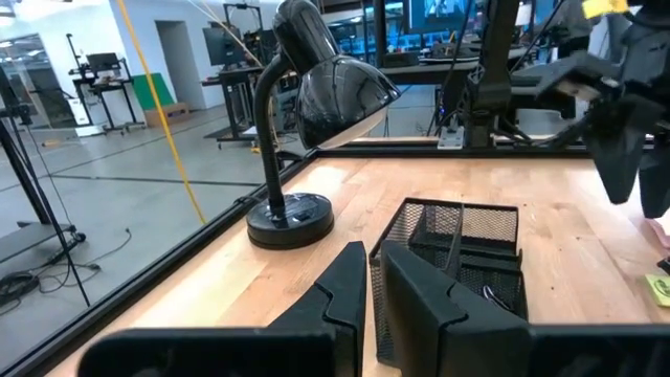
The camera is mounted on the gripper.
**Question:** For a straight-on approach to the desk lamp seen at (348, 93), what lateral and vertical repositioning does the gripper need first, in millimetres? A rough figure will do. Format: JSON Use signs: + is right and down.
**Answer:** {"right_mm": -1, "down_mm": -32}

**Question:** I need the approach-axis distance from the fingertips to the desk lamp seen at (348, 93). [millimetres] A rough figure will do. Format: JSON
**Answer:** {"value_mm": 262}

